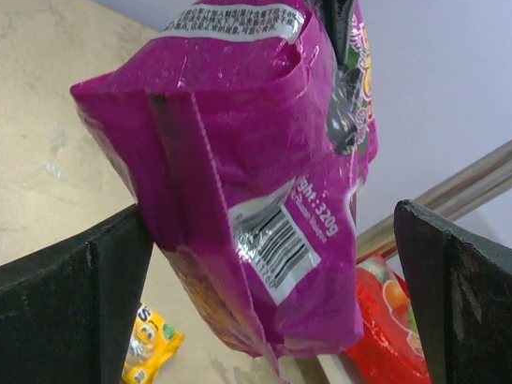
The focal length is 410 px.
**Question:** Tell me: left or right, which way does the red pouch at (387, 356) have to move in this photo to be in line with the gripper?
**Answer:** left

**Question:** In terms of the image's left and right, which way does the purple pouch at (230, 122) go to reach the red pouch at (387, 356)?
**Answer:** right

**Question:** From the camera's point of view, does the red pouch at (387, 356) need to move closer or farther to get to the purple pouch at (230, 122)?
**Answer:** closer

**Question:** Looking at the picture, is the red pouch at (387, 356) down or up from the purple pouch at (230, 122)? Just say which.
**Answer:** down

